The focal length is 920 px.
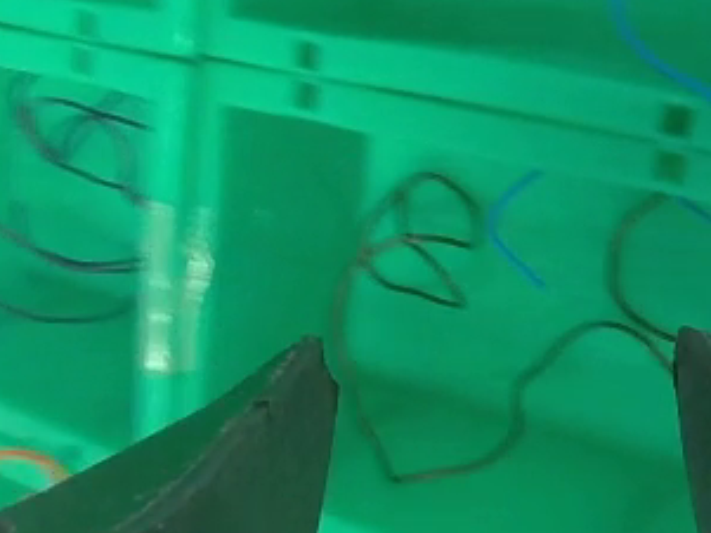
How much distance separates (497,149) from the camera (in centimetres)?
20.0

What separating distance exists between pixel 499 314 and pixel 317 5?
0.109 meters

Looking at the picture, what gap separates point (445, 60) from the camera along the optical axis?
0.660 ft

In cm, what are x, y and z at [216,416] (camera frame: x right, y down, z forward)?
(-1.6, 1.7, 11.1)

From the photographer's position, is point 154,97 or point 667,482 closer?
point 154,97

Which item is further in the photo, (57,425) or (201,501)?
(57,425)

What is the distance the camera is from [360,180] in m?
0.302

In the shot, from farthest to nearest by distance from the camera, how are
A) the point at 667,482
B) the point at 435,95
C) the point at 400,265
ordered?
the point at 400,265 → the point at 667,482 → the point at 435,95

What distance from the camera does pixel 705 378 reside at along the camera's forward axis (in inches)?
4.76

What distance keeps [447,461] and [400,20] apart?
0.134 metres

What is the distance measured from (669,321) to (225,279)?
4.97 inches

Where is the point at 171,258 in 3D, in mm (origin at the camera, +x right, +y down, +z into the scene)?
(-46, -2, 247)

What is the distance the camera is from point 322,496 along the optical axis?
0.140 metres

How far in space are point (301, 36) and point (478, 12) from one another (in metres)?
0.076

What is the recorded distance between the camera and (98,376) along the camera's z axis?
0.309 m

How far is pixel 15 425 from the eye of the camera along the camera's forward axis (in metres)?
0.290

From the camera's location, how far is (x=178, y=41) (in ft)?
0.757

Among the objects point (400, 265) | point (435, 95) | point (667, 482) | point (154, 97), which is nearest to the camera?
point (435, 95)

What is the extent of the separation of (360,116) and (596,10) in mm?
86

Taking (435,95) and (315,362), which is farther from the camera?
(435,95)

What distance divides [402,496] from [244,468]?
15.6cm

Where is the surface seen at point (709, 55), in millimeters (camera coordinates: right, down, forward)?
(97, -58, 241)

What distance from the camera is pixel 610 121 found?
0.184 m
